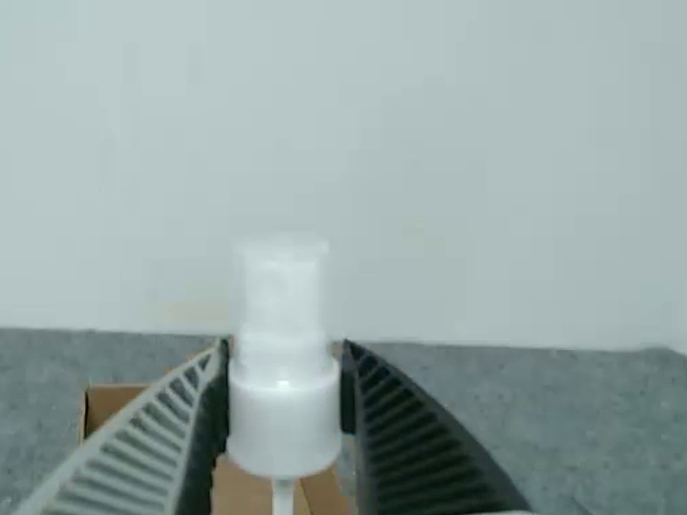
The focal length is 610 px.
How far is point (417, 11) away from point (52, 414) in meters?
0.408

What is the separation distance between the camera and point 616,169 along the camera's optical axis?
0.621 metres

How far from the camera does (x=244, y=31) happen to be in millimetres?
448

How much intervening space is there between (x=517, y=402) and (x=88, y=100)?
470 mm

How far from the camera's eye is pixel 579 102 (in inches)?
22.36

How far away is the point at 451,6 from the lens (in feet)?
1.595

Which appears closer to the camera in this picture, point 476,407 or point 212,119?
point 212,119

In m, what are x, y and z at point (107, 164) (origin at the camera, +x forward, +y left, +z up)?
(0.464, 0.182, 0.072)

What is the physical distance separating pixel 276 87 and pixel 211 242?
14.4cm

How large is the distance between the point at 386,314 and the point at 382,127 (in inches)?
7.83

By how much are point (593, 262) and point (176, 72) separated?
0.479 meters

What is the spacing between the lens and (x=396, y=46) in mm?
490

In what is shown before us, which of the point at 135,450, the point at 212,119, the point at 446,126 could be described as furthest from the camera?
the point at 446,126

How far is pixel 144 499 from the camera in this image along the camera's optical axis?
0.082 meters

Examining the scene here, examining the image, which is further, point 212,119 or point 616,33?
point 616,33

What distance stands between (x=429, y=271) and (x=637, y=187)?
0.763 feet

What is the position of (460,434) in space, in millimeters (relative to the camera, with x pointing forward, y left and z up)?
(97, -18, -28)

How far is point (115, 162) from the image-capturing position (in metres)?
0.465

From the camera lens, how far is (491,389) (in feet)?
2.019

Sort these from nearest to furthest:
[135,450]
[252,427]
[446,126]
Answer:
[135,450] → [252,427] → [446,126]

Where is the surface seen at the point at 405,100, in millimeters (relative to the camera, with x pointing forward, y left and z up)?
(515, -51, 131)

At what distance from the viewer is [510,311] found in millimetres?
678

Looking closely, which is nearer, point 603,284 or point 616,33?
point 616,33
